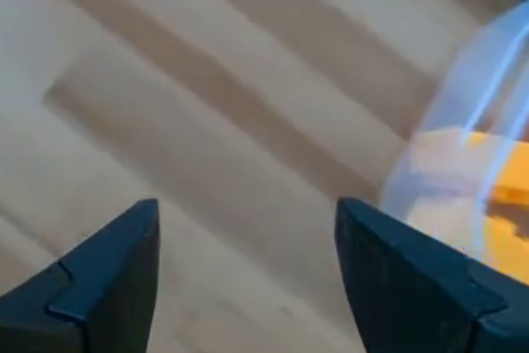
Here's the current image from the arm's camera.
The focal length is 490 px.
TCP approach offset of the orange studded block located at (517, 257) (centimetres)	7.0
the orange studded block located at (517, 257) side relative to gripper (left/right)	right
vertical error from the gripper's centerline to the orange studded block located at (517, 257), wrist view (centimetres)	5.8 down
